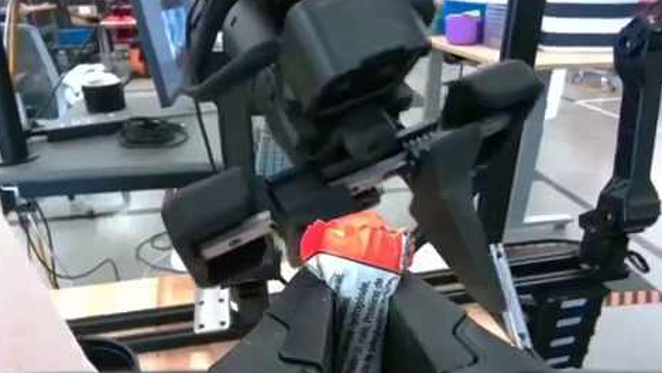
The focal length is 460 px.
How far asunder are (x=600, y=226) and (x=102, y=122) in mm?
1028

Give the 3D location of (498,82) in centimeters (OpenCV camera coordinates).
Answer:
(7.8, -4.8, 21.8)

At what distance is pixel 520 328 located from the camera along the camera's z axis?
25.90 inches

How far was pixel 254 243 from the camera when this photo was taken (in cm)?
21.1

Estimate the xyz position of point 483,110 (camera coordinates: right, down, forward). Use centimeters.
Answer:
(7.2, -3.6, 22.1)

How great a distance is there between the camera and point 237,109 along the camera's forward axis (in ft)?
1.77

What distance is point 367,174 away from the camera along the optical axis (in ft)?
0.71

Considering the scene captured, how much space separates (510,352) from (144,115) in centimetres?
115.9

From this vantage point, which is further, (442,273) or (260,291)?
(442,273)

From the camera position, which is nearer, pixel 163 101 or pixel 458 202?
pixel 458 202

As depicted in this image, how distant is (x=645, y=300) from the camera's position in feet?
6.71

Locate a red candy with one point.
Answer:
(353, 257)

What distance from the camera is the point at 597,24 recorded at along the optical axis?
7.043 ft

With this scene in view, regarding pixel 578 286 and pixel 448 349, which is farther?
pixel 578 286

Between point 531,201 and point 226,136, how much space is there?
2.69m

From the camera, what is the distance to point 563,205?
2845 mm

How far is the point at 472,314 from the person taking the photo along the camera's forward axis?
703 millimetres

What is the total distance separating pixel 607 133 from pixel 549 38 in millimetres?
2302
